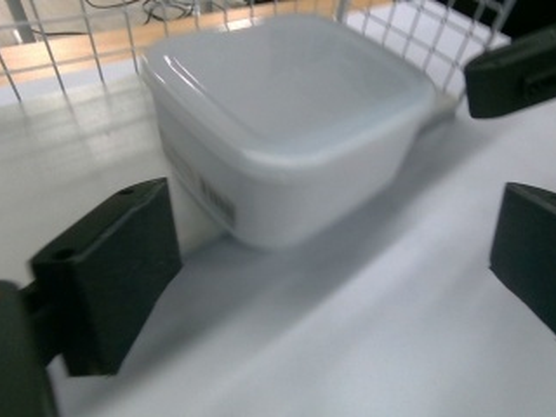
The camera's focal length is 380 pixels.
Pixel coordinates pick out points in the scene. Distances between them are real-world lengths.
How far off is the spot at pixel column 252, row 271 from the spot at pixel column 18, row 52?
approx. 10.4 inches
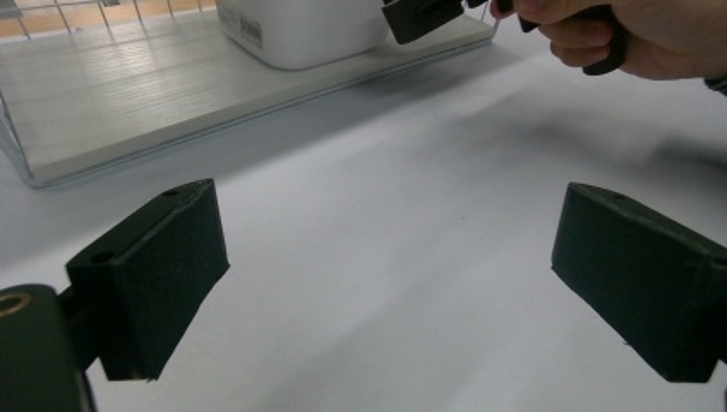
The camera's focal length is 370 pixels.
How far off is the spot at pixel column 688, row 369 from the white board at column 129, row 103?
approx. 10.9 inches
